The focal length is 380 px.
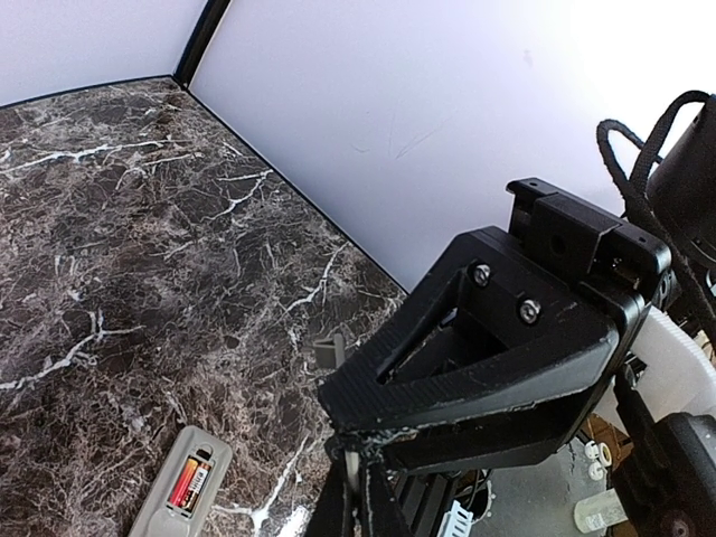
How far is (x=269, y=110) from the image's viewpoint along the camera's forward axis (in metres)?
0.65

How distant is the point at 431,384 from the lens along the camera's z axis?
0.09m

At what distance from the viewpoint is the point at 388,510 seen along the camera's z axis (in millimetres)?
66

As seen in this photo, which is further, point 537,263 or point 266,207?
point 266,207

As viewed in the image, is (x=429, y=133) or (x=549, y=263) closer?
(x=549, y=263)

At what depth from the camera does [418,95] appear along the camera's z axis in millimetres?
539

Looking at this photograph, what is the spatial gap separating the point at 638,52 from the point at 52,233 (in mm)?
767

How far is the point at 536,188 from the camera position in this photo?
120mm

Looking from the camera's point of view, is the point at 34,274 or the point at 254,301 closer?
the point at 34,274

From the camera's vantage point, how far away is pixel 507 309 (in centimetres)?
10.8

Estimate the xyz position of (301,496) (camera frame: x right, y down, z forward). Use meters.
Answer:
(-0.045, 0.212, 0.317)

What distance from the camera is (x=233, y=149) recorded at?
0.59 metres

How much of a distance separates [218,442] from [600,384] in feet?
0.95

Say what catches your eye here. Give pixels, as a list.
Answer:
- thin grey strip (328,350)

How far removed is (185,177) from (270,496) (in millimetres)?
409

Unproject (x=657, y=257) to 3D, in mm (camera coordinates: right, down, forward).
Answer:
(87, -3, 84)

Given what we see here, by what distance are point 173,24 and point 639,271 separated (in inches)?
29.95

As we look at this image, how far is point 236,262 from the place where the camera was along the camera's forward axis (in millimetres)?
451
